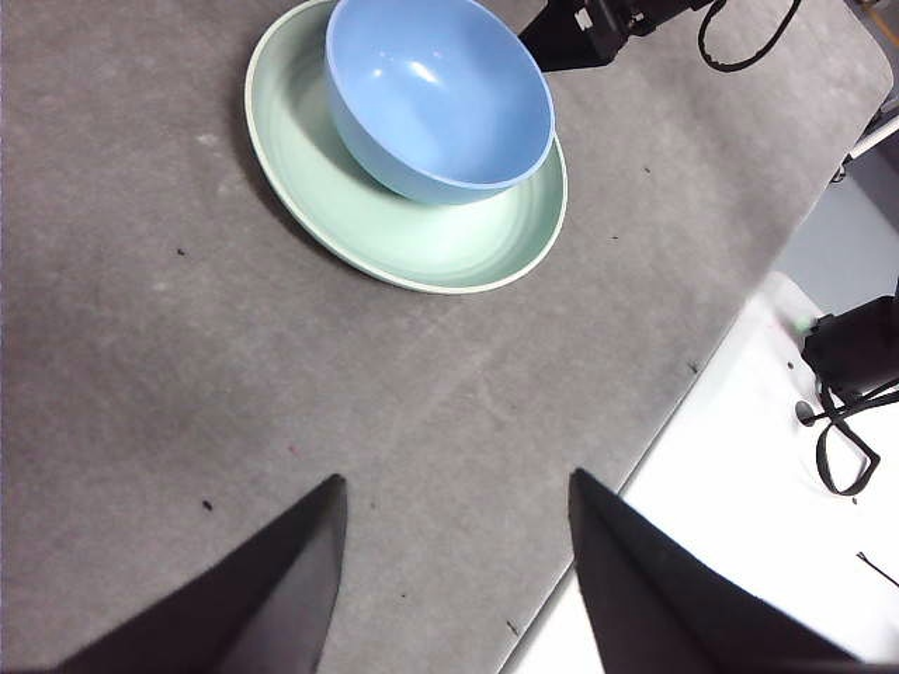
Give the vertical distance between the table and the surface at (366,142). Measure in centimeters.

4.7

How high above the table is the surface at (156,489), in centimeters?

0.0

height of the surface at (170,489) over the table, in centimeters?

0.0

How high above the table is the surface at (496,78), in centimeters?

3.7

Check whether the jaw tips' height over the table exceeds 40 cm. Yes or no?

no

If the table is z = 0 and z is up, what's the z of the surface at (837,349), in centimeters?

2.4

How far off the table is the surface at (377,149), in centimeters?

4.8

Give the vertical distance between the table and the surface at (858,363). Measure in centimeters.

3.4

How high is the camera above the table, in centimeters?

30.4

